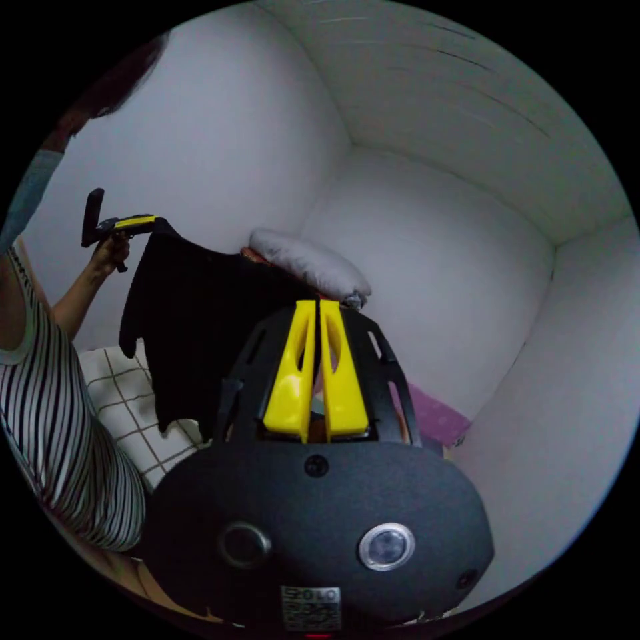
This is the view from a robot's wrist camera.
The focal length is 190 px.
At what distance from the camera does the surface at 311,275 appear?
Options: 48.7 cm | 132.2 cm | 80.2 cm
132.2 cm
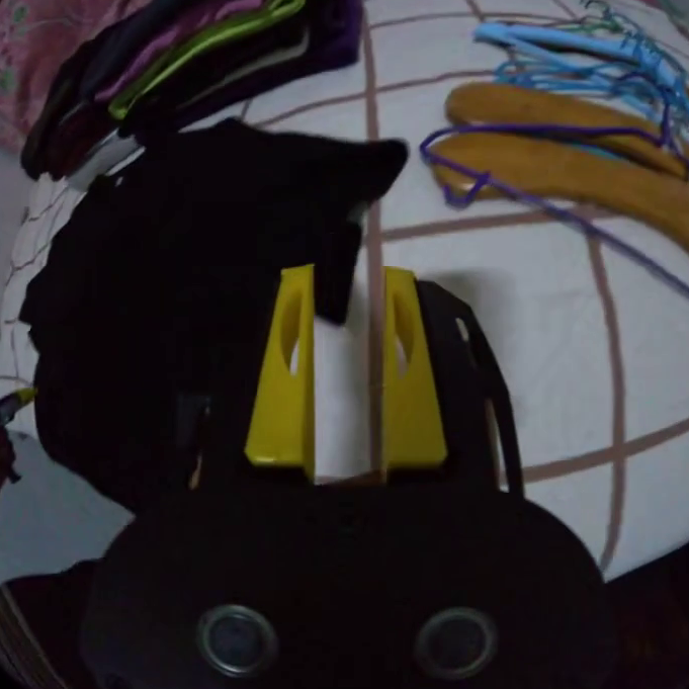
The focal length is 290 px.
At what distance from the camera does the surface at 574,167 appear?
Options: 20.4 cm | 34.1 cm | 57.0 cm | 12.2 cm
20.4 cm
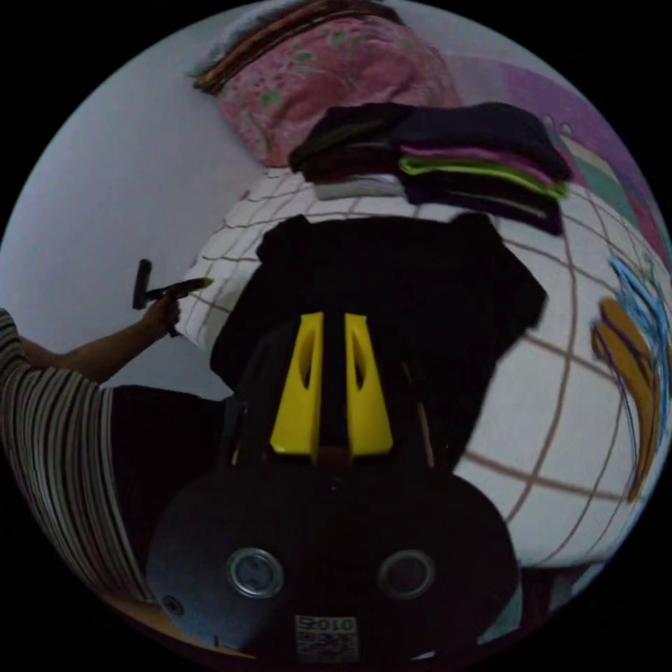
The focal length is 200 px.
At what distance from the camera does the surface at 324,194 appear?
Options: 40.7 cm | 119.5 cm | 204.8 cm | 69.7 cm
69.7 cm
